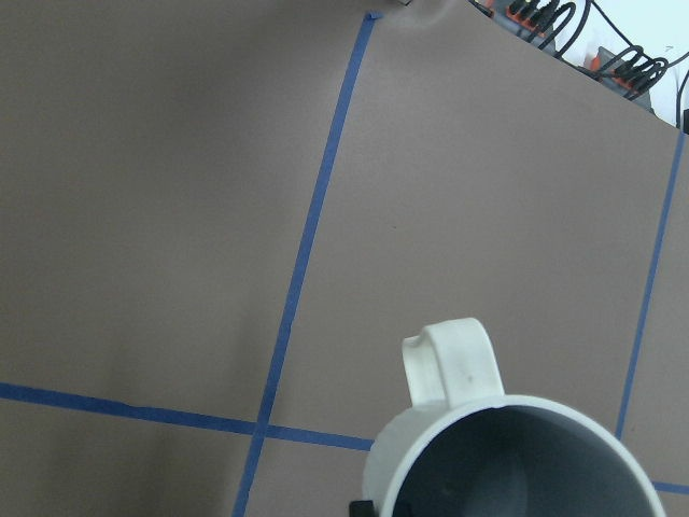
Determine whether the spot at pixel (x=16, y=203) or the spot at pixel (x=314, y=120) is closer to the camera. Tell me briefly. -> The spot at pixel (x=16, y=203) is closer to the camera.
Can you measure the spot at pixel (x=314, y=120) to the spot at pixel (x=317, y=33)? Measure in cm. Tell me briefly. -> About 6.9 cm.
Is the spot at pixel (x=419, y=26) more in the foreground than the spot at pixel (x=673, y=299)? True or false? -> True
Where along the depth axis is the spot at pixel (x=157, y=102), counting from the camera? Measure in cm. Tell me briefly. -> The camera is 35.9 cm from the spot at pixel (x=157, y=102).
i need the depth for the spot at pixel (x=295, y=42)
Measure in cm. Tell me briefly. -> Somewhere near 39.7 cm.
